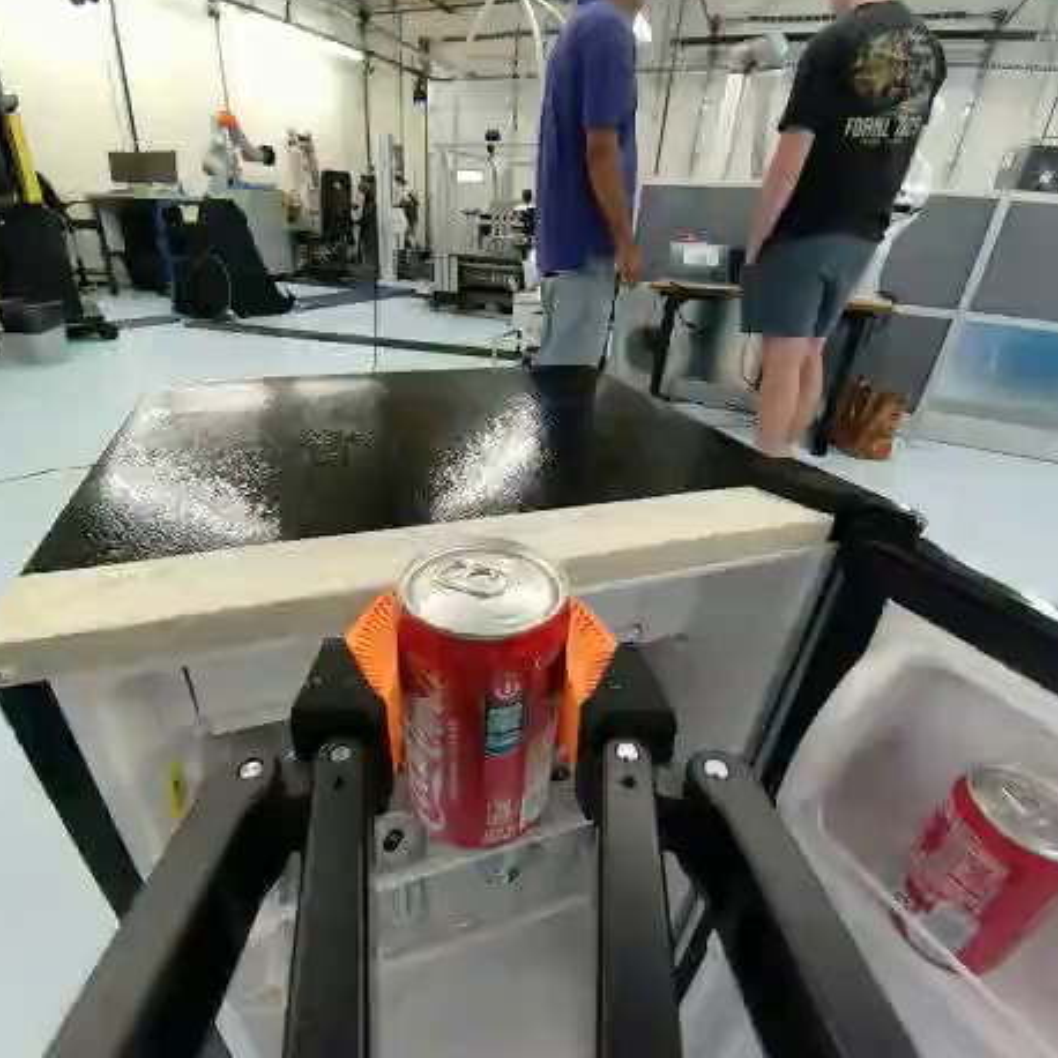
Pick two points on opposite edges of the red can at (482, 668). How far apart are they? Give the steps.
True size: about 10.4 cm
Opposite edges: (482, 544), (482, 846)
Size in the image = 846 - 544 = 302 px
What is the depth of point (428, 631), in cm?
15.9
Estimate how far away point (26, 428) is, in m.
2.527
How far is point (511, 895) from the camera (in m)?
0.657
